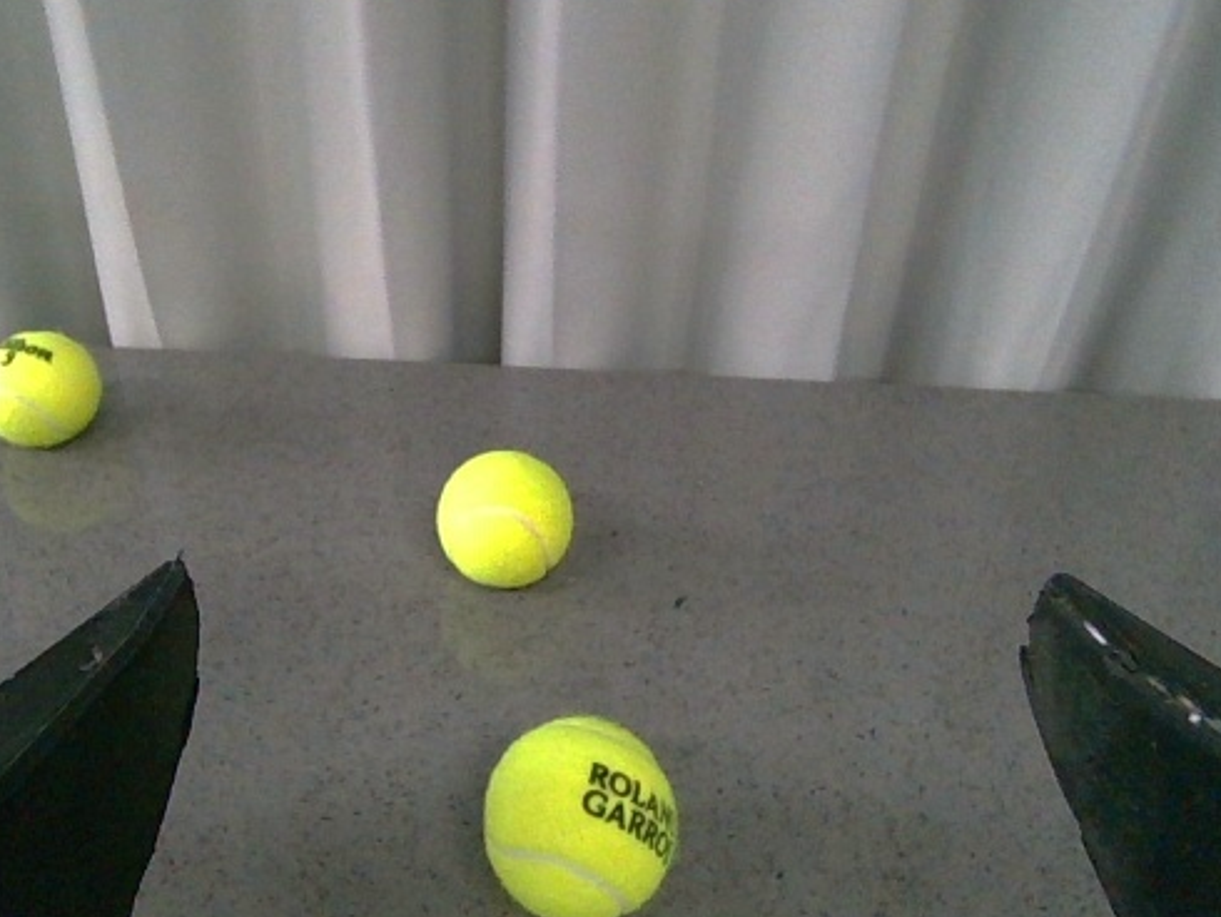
The span of the ball located at (581, 816) from edge to edge is 0.07 m.
The camera's distance to the ball located at (581, 816) comes out to 0.32 m.
